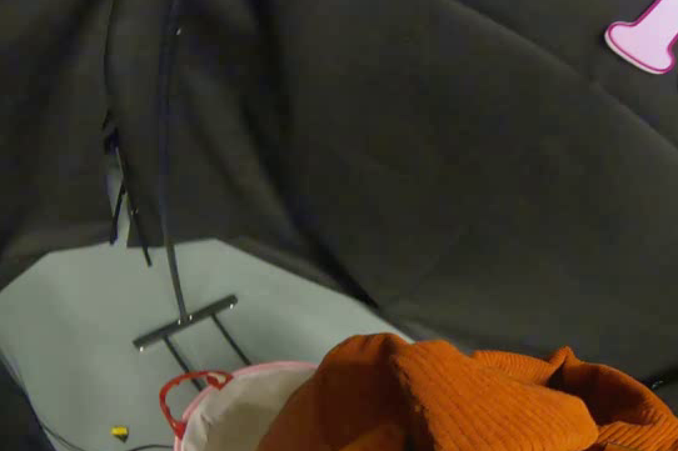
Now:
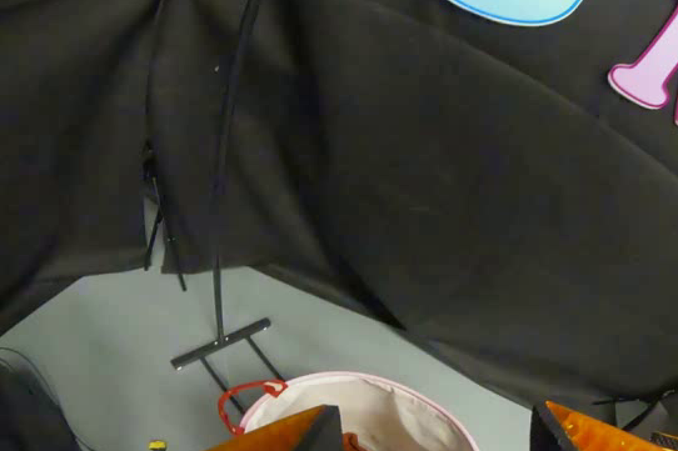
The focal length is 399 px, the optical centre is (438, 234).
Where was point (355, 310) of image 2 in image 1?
[328, 286]
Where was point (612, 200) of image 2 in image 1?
[605, 175]
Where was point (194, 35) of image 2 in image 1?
[155, 0]
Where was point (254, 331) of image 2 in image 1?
[220, 309]
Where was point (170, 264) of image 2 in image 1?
[135, 238]
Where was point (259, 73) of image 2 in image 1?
[220, 34]
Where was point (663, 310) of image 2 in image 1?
[656, 298]
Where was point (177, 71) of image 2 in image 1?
[137, 37]
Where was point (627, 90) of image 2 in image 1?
[627, 51]
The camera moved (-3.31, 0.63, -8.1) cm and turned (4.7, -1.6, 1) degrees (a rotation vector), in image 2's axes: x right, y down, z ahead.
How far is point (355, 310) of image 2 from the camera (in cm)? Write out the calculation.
Same point in image 1: (328, 286)
Lens distortion: too large to triangulate
Estimated depth ≈ 124.8 cm
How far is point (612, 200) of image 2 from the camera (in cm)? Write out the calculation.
Same point in image 1: (605, 175)
Lens distortion: too large to triangulate
Estimated depth ≈ 68.2 cm
